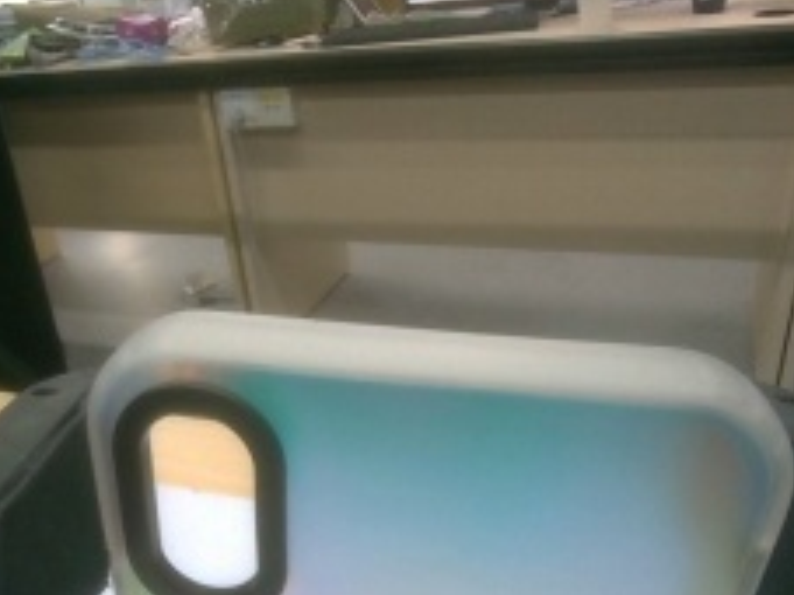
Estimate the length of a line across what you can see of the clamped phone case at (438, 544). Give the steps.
Actual size ≈ 6.8 cm
Edge pixels: (106, 544), (774, 544)
Apparent size = 774 - 106 = 668 px
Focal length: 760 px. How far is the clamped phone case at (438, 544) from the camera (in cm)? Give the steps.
Distance from the camera = focal length · actual size / apparent size = 760 · 6.8 / 668 = 7.7 cm
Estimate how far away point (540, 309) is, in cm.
203.9
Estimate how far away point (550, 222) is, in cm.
155.1
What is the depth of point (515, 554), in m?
0.08
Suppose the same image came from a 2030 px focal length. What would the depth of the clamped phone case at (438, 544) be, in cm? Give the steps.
Distance from the camera = focal length · actual size / apparent size = 2030 · 6.8 / 668 = 20.7 cm
